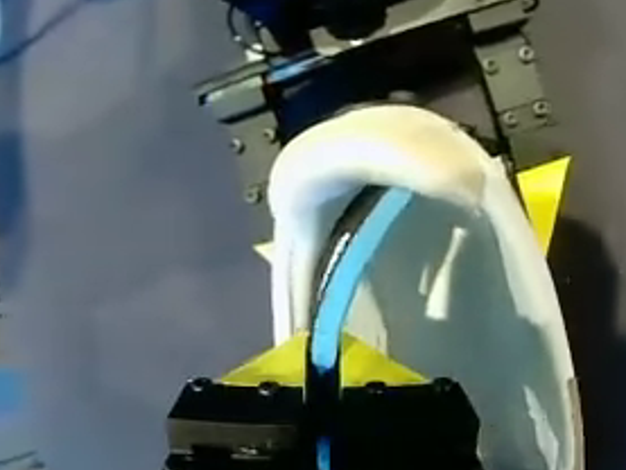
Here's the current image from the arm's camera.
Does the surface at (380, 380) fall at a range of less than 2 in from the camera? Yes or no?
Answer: No.
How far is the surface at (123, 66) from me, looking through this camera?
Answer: 28.8 cm.
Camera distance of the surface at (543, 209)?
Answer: 15.5 cm.
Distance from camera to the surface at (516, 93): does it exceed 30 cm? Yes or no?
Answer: No.
